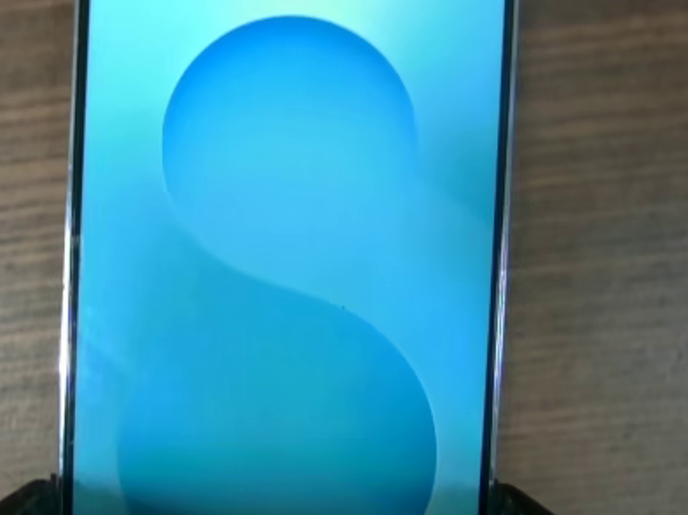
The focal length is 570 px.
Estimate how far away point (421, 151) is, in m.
0.088
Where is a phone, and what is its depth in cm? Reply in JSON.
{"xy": [287, 240], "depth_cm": 8.9}
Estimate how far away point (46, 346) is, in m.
0.101
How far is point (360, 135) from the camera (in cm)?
8.8
